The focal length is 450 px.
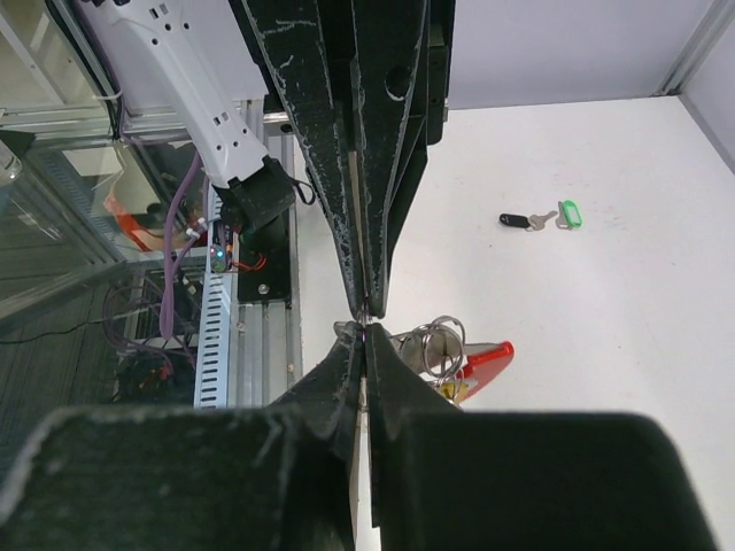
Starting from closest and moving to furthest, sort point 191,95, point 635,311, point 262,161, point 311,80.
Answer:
point 311,80
point 191,95
point 262,161
point 635,311

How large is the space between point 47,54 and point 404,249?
0.66m

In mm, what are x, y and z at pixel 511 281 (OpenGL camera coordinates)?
(193, -4, -604)

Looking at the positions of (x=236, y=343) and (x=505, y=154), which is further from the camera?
(x=505, y=154)

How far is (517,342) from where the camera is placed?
1.834ft

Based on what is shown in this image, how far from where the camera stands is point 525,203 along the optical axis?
0.68 meters

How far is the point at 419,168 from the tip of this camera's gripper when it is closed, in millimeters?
78

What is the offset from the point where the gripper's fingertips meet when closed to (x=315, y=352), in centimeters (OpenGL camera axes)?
(-6.5, -7.4, -39.9)

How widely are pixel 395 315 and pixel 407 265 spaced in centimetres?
8.0

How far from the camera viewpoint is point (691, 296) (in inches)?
23.50

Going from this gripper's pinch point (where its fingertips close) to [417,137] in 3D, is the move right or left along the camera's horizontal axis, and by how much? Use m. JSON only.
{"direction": "right", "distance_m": 0.020}

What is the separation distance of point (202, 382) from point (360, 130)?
0.47 metres

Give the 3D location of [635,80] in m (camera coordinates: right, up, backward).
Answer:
(0.507, 0.377, -0.842)

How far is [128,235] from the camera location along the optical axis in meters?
1.09

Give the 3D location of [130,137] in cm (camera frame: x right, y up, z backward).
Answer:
(-40.5, 24.0, -75.1)

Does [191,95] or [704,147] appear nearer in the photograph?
[191,95]

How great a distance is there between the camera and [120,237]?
1082 millimetres

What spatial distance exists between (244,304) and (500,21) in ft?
1.97

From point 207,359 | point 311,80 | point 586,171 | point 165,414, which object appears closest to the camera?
point 165,414

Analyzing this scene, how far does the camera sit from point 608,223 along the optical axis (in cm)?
65.8

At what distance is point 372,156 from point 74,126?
82.2 cm

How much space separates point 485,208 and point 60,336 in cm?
129.1

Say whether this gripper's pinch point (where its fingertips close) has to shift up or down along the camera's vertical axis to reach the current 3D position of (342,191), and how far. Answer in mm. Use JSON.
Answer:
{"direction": "up", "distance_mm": 46}

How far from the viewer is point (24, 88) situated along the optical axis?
0.75 m

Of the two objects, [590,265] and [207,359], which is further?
[590,265]

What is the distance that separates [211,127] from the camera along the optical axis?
1.500 feet

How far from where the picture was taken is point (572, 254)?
2.064ft
